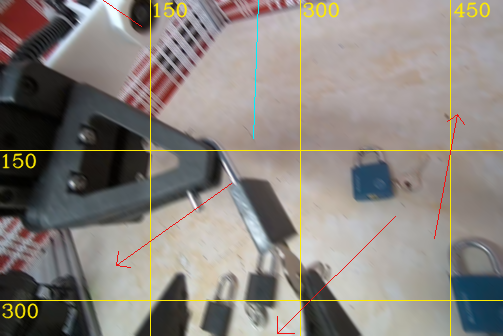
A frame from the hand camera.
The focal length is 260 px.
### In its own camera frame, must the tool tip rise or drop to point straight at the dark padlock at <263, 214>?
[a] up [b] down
[a] up

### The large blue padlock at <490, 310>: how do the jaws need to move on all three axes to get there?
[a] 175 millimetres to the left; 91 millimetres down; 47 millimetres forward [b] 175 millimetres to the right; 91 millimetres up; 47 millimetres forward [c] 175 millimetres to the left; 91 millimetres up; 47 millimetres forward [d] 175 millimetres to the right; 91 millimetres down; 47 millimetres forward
[d] 175 millimetres to the right; 91 millimetres down; 47 millimetres forward

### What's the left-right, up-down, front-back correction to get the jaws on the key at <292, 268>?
19 millimetres to the right; 8 millimetres up; 2 millimetres forward

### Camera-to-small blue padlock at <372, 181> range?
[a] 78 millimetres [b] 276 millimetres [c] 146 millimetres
[b] 276 millimetres

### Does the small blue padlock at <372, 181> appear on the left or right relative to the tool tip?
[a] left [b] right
[b] right

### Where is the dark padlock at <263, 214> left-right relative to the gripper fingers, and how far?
10 millimetres to the right

